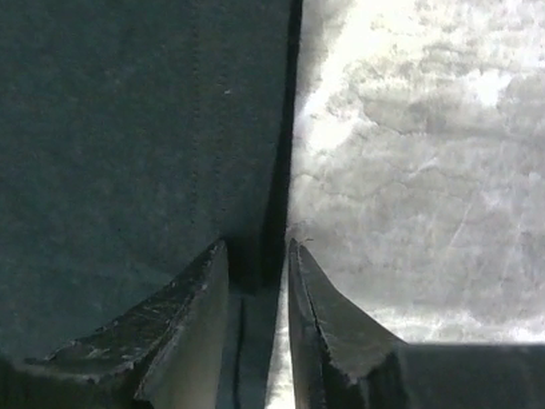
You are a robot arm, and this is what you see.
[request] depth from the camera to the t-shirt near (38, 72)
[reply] 5.4 inches
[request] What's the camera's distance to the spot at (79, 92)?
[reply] 5.5 inches
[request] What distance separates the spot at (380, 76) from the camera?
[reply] 5.0 inches
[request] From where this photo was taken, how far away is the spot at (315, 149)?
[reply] 5.4 inches
